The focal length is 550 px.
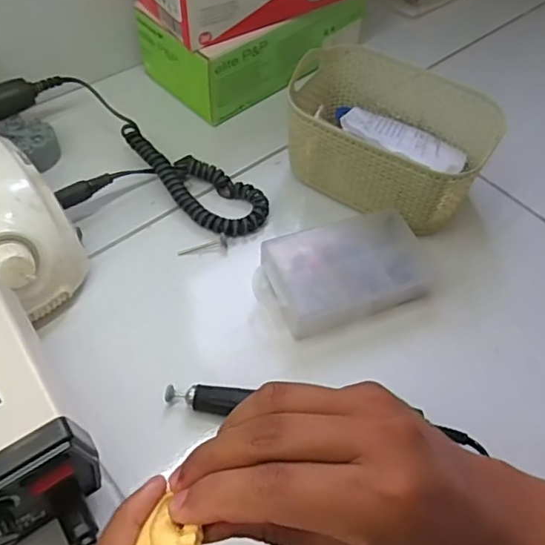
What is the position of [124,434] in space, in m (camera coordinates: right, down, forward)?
(-0.094, 0.102, 0.362)

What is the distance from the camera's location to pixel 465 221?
1.575 ft

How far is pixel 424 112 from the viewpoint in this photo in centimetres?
49.5

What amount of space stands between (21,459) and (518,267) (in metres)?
0.39

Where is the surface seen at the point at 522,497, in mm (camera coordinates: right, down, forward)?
(117, 105, 260)

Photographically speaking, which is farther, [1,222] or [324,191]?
[324,191]

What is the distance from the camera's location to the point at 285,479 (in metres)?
0.21

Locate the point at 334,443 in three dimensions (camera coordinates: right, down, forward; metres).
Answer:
(0.024, 0.065, 0.214)

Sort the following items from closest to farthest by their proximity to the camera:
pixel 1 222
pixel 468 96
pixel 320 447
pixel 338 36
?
pixel 320 447 < pixel 1 222 < pixel 468 96 < pixel 338 36

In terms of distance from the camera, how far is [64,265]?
390mm

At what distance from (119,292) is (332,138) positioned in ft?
0.65

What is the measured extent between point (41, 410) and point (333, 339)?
0.20 metres

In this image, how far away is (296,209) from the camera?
469 mm

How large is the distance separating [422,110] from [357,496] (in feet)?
1.27

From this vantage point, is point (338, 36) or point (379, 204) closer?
point (379, 204)

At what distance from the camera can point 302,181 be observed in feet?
1.59

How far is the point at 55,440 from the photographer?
27.1cm

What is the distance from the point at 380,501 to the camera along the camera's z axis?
7.85 inches

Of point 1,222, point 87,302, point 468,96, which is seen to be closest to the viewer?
point 1,222

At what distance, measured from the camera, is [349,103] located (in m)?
0.52

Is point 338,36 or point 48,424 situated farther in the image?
point 338,36

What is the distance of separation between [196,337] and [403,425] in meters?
0.21

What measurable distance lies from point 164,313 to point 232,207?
110 mm
